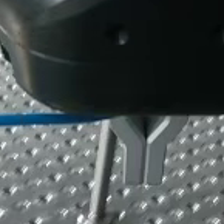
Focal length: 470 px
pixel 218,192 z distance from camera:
27.8 cm
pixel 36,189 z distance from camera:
25.5 cm
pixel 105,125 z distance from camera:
21.1 cm
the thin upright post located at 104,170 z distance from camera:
22.2 cm
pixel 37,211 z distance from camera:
24.0 cm
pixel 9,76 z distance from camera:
37.5 cm
